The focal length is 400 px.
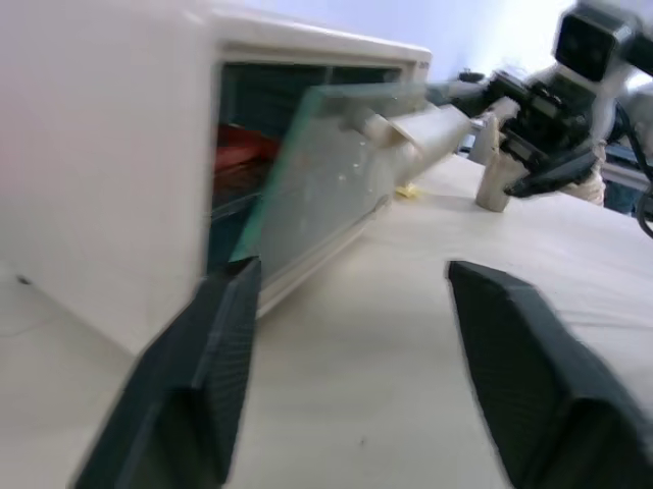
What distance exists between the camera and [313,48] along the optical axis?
0.185 meters

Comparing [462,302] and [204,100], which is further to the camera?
[204,100]

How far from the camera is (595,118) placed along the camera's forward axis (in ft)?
0.899

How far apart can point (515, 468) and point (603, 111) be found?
286mm

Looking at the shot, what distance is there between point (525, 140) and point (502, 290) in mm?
270

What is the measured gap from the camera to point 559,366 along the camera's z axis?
62 millimetres

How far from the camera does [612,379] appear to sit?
6.2 cm

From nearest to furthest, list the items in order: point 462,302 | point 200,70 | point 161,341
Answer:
point 161,341 → point 462,302 → point 200,70

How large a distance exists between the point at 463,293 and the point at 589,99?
0.835ft

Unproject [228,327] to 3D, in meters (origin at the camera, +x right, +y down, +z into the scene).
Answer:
(-0.017, 0.014, 0.069)

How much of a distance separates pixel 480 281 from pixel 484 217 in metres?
0.537

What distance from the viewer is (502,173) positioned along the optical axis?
22.73 inches

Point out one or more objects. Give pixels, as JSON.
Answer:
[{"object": "door", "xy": [327, 183]}]

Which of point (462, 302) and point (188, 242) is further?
point (188, 242)

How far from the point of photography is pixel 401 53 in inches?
11.06

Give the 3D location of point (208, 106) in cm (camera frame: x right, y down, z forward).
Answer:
(-4.3, -5.2, 14.7)

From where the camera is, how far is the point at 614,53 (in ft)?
0.784

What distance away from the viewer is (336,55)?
201mm
